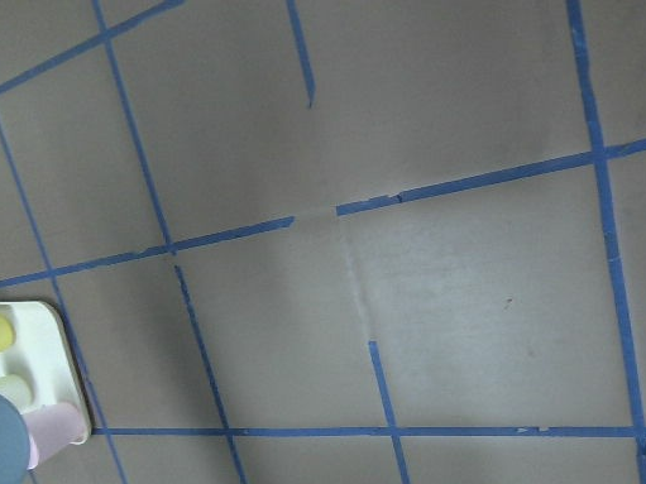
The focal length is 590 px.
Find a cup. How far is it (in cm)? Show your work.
Location: (56, 426)
Opposite edges: (36, 410), (60, 450)
Apparent span = sqrt((60 - 36)**2 + (450 - 410)**2) = 47 px
Physical span ~ 6.5 cm
Depth = focal length * physical span / apparent span = 590 * 6.5 / 47 = 81.6 cm
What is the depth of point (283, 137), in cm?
58.2
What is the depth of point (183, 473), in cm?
81.4
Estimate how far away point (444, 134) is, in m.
0.513
